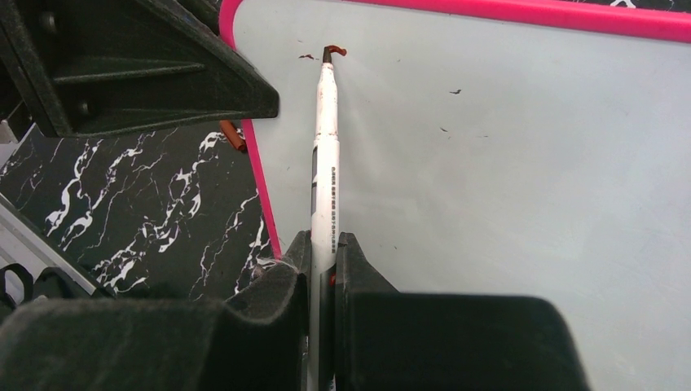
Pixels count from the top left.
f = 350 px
Distance (the white pen at pixel [326, 163], point [562, 166]) = 91 millimeters
distance from camera to the white pen at pixel [326, 163] = 126 millimeters
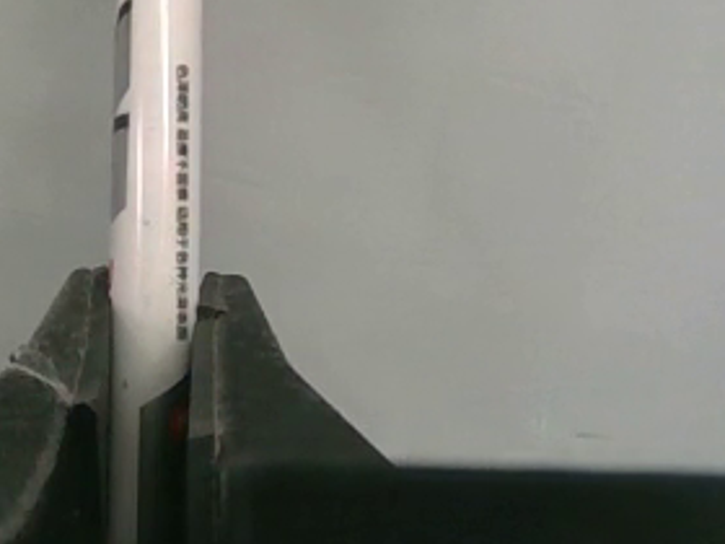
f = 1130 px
Distance (point [99, 441], the white marker at pixel [156, 55]) = 49 millimeters
distance from camera to the white marker at pixel [156, 55] = 121 millimeters
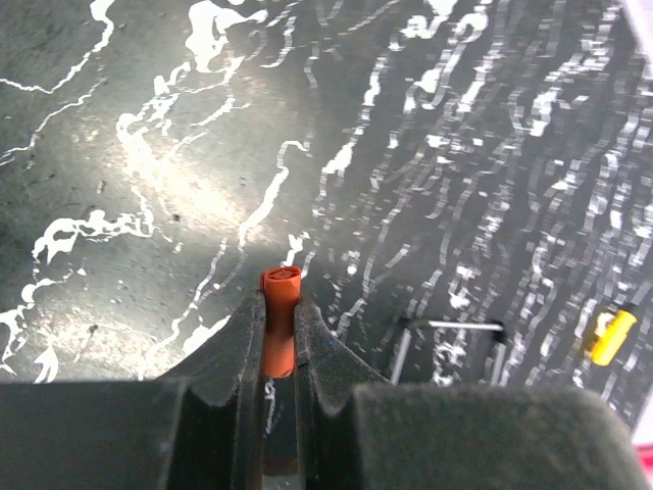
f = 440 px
Distance (the orange-red cap at pixel [280, 316], point [107, 177]) = 163 millimeters
distance from camera to point [106, 351] = 250 millimeters
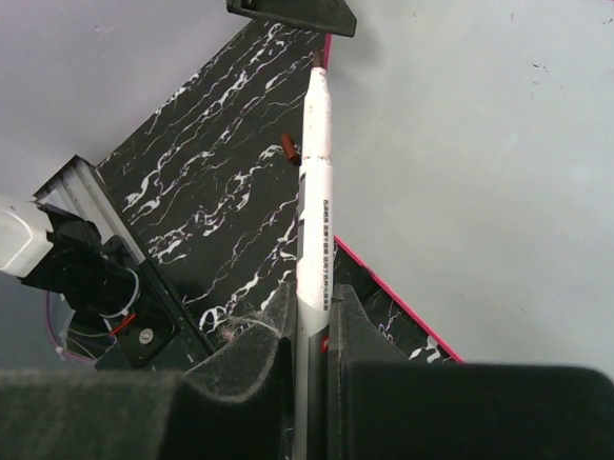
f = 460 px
Distance (the white marker pen at pixel [316, 193], point [396, 254]) = 286 millimeters
distance from camera to point [205, 93] = 721 millimeters
